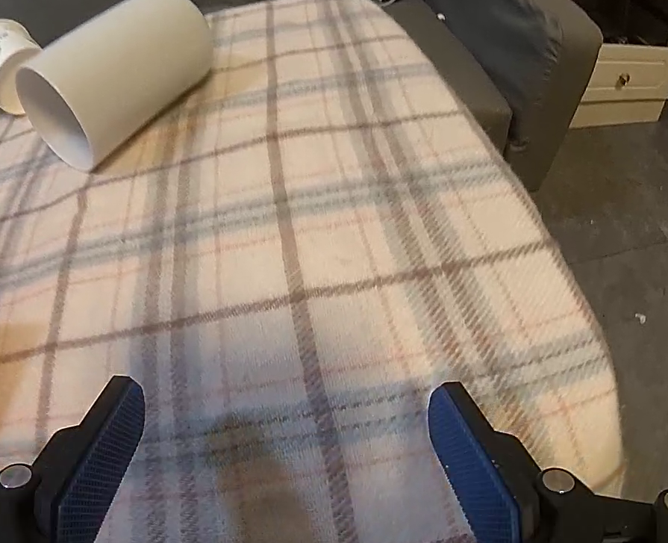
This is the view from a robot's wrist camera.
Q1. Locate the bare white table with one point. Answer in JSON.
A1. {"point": null}

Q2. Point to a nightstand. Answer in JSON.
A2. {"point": [632, 15]}

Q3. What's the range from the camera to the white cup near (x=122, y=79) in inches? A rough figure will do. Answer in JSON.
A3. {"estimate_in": 8}

